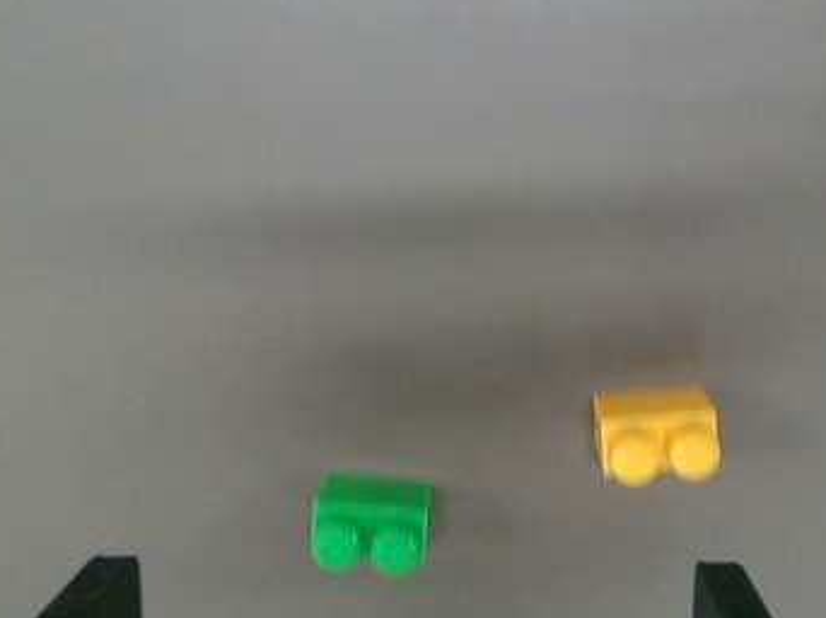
the green brick width: 6.3 cm
the yellow block aperture needed: 6.2 cm
camera-to-yellow block distance: 49.5 cm
the green brick distance to camera: 50.7 cm
dist the green brick @ <368, 517> to the yellow block @ <653, 433>: 16.0 cm
